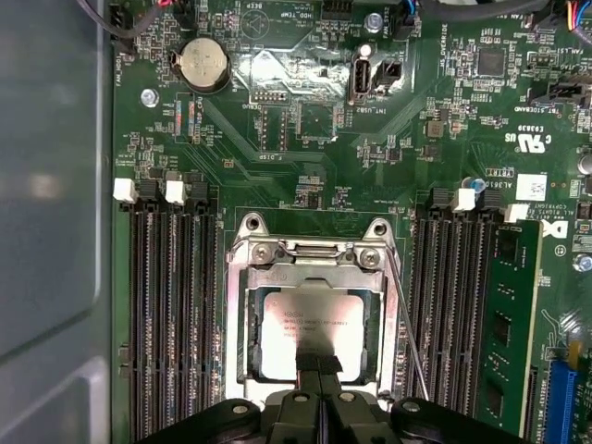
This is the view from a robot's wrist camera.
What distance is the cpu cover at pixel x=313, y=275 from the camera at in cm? ~15.6 centimeters
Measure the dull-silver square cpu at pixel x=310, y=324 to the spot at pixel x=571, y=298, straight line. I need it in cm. ~11.9 centimeters
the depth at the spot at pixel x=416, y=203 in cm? ~16.1 centimeters
